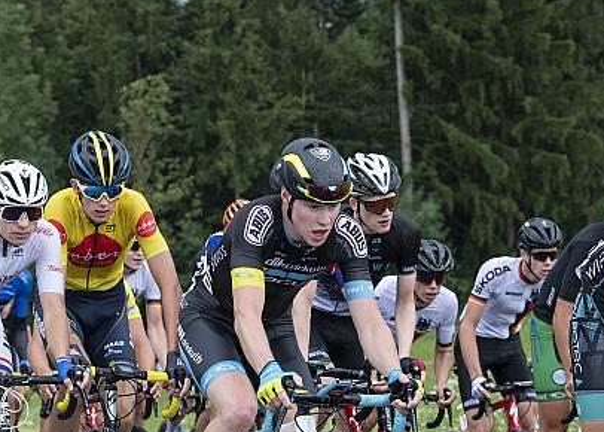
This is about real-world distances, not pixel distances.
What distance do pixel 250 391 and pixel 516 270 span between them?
21.4 ft

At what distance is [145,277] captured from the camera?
22869mm

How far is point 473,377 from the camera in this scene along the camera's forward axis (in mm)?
17111

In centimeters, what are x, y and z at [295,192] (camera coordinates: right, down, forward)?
(-3, -11, 1195)

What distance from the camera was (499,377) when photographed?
67.4 feet

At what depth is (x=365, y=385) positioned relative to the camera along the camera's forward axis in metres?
11.5

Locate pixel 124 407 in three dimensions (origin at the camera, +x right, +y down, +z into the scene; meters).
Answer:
(-1.30, 1.40, 18.12)

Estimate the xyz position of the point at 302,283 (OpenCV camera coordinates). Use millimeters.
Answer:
(4, 365, 13322)

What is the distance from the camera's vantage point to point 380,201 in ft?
51.9

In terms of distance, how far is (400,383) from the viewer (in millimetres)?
11225

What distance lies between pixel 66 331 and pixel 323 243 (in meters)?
2.72

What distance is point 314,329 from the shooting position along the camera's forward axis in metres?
17.9

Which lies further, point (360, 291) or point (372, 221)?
point (372, 221)

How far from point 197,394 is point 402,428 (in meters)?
5.13

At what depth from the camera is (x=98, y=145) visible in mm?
16034

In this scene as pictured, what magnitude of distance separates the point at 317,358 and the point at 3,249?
2588 millimetres

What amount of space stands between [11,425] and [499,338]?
690 cm

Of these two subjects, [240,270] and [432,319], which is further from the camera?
[432,319]

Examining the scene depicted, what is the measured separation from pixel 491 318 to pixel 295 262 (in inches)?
275

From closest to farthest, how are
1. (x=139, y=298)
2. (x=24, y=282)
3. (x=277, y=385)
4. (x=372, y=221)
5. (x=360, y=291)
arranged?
(x=277, y=385) < (x=360, y=291) < (x=372, y=221) < (x=24, y=282) < (x=139, y=298)

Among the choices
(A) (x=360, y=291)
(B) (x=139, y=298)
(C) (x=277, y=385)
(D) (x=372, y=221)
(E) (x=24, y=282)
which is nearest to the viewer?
(C) (x=277, y=385)

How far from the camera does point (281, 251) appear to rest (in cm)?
1275

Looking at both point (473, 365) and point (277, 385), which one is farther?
point (473, 365)
